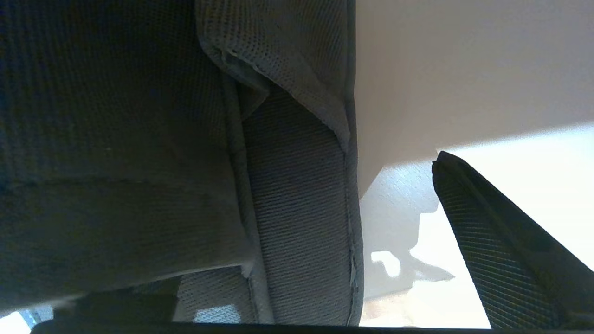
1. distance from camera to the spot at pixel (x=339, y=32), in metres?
approximately 0.145 metres
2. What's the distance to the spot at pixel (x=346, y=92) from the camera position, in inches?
approximately 6.0 inches
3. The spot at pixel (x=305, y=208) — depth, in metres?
approximately 0.151 metres
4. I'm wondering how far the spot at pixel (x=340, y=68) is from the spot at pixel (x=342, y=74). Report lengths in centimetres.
approximately 0.3 centimetres
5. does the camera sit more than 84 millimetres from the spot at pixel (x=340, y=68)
yes
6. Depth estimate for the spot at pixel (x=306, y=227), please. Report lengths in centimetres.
approximately 15.0 centimetres
